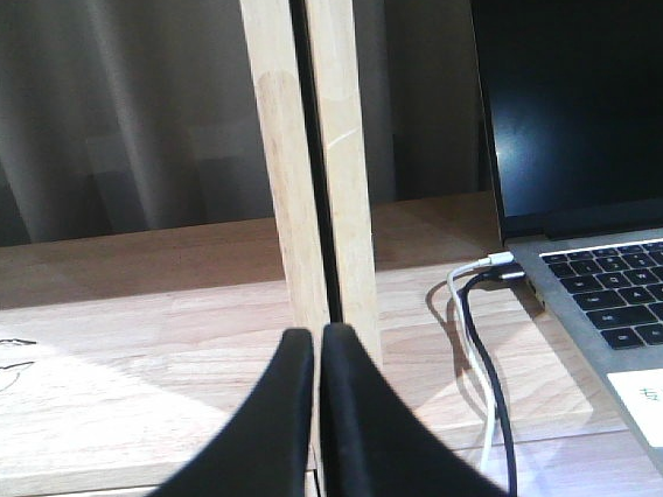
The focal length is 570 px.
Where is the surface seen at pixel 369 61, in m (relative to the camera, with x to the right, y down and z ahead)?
(0.038, -0.190, 0.578)

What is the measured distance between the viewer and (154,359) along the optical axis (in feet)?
1.30

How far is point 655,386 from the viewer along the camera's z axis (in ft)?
1.05

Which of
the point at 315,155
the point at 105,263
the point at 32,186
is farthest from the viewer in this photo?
the point at 32,186

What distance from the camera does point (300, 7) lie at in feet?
0.73

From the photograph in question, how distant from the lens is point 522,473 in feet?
1.12

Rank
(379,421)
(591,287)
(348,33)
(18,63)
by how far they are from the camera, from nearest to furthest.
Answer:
(379,421)
(348,33)
(591,287)
(18,63)

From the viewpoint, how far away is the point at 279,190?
0.24 m

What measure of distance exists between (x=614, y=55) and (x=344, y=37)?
12.81 inches

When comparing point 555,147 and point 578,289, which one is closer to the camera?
point 578,289

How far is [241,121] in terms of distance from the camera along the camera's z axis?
630mm

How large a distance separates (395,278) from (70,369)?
244 mm

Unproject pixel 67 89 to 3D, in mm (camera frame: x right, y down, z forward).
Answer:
(-276, -167, 593)

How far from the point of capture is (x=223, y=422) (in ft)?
1.11

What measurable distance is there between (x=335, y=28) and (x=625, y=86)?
33.2cm

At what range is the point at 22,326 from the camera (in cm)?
45.0

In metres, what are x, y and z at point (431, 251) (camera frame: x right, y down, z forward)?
(0.084, 0.002, 0.490)

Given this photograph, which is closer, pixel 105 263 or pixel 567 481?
pixel 567 481

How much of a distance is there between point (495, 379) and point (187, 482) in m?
0.29

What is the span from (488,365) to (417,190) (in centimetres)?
33.9

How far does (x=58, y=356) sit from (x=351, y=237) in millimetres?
262

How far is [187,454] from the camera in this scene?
1.055 feet

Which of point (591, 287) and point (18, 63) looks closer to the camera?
point (591, 287)
